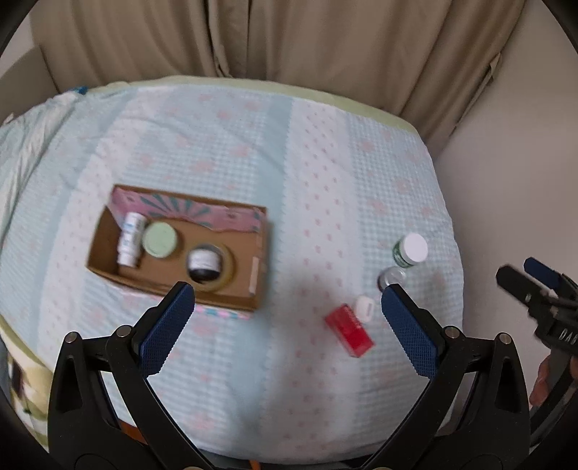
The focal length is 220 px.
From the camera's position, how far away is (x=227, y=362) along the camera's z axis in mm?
338

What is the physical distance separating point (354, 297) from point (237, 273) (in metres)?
0.248

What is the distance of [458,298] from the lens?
1.468 feet

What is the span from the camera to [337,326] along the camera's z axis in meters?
0.372

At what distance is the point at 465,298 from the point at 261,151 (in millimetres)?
774

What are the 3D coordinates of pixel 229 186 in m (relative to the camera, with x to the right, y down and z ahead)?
(-0.135, -0.090, 0.500)

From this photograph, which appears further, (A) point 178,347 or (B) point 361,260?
(B) point 361,260

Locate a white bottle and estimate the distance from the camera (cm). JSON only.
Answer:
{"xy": [131, 234], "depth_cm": 35.8}

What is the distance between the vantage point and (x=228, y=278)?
1.264 ft

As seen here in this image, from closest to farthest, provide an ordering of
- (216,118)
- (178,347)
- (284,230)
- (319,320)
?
(178,347) → (319,320) → (284,230) → (216,118)

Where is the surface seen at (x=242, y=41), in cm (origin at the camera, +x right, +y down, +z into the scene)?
(-16.0, -65.6, 57.1)

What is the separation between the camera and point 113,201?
33.3 cm

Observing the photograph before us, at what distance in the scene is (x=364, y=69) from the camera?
56.6cm

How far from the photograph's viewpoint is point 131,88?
625 millimetres

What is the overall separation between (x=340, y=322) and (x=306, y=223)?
22.8 centimetres

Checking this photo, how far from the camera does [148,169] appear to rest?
1.573 feet

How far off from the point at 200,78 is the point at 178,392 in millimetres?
974

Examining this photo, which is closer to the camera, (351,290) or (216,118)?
(351,290)
